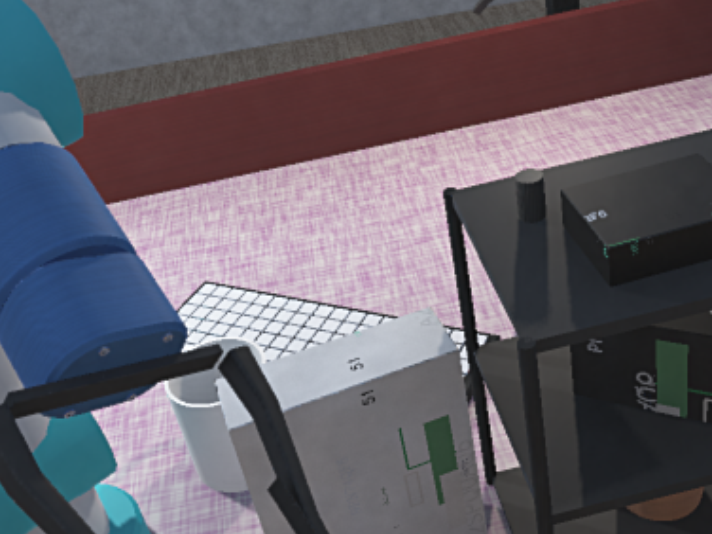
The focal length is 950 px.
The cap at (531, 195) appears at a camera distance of 576 mm.
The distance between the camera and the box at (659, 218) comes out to 520 mm.
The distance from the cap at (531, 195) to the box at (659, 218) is 83 mm.
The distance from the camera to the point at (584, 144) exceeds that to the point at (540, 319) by 700 mm.
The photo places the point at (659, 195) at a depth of 538 mm.
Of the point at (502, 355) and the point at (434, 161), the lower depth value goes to the point at (502, 355).
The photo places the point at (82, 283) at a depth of 425 mm.
